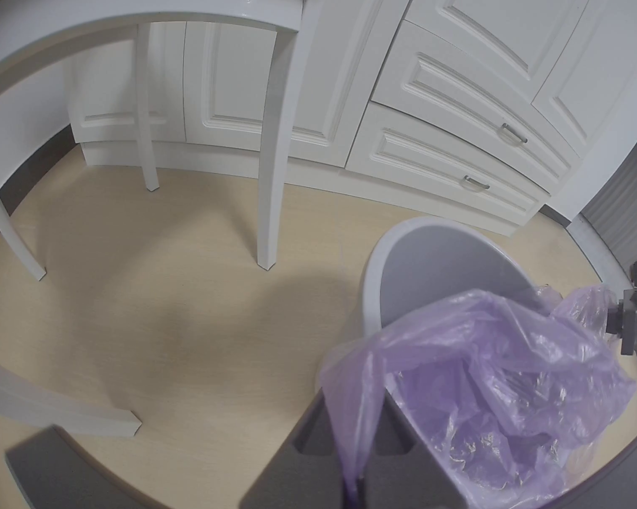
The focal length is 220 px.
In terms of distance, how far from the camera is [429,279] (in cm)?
19.7

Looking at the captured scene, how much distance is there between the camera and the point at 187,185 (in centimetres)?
50.4

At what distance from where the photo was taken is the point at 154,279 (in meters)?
0.336

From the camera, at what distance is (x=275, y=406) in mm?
257

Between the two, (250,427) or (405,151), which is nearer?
(250,427)

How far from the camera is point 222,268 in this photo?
37.9cm

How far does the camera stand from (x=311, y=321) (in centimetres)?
35.0

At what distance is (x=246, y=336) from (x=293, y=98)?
315mm

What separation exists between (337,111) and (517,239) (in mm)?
973

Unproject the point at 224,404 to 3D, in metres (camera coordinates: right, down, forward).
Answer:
(-0.130, 0.195, 0.246)

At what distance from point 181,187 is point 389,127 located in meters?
0.523

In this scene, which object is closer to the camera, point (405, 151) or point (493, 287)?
point (493, 287)

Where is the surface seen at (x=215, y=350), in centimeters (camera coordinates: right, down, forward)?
(-15.3, 13.6, 29.0)

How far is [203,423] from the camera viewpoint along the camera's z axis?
22.3cm

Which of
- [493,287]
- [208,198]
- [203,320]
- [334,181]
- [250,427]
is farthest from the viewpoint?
[334,181]

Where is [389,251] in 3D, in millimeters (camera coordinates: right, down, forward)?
(46, -2, 138)

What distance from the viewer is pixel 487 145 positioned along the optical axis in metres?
0.438

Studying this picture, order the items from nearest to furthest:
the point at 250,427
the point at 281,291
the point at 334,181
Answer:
the point at 250,427 < the point at 281,291 < the point at 334,181

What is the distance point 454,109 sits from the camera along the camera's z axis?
1.265 ft

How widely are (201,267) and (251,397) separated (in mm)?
232

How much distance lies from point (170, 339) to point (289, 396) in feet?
0.633

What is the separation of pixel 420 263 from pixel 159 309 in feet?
1.238
